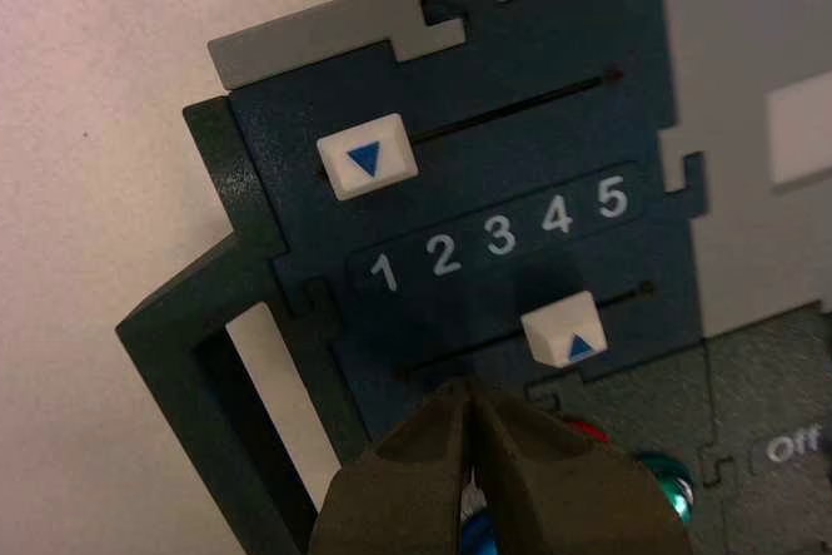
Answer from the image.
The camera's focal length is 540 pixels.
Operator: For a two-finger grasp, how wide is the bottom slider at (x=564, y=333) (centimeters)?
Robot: The bottom slider at (x=564, y=333): about 1.9 cm.
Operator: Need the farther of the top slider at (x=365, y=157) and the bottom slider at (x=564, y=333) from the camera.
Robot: the bottom slider
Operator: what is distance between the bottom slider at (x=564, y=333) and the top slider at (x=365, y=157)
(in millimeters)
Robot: 62 mm
